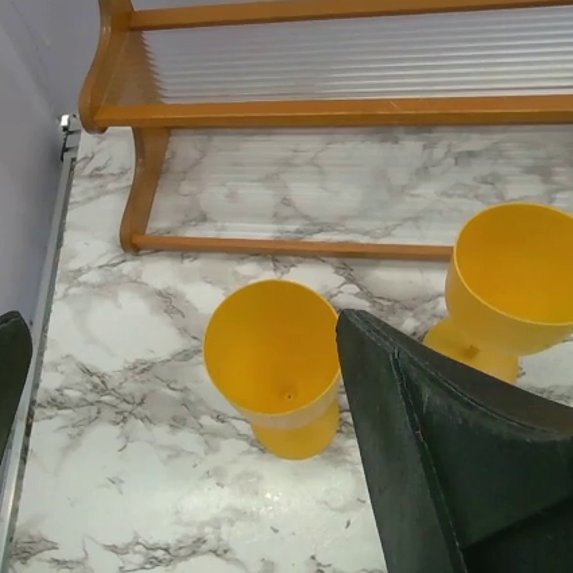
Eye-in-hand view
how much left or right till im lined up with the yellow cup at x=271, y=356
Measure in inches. That's 2.1 in right.
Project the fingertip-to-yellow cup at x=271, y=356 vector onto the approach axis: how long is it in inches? About 4.2 in.
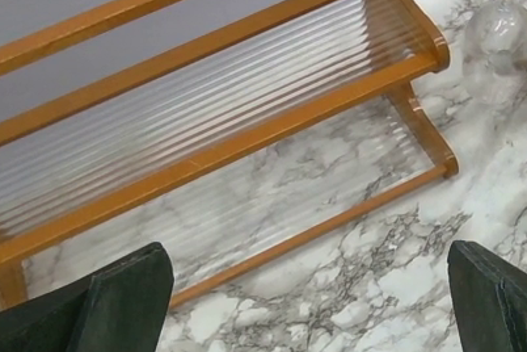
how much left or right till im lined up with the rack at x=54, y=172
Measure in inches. That's 9.4 in left.
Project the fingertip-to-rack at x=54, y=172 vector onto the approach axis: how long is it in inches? About 8.8 in.
